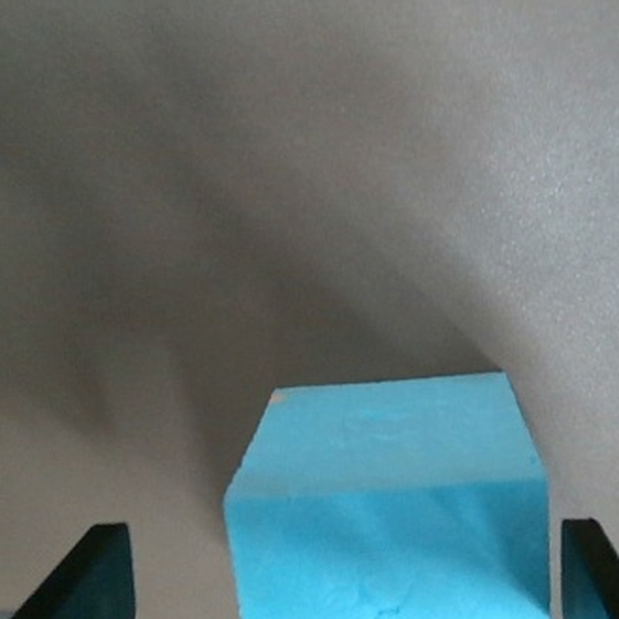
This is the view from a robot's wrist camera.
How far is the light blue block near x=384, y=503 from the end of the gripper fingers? The distance separating the light blue block near x=384, y=503 from the fingertips is 0.034 m.
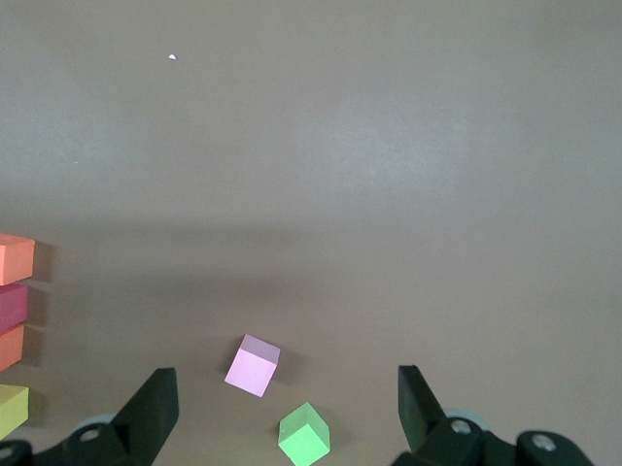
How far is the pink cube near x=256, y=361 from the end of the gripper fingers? The distance separating the pink cube near x=256, y=361 from the fingertips is 0.433 m.
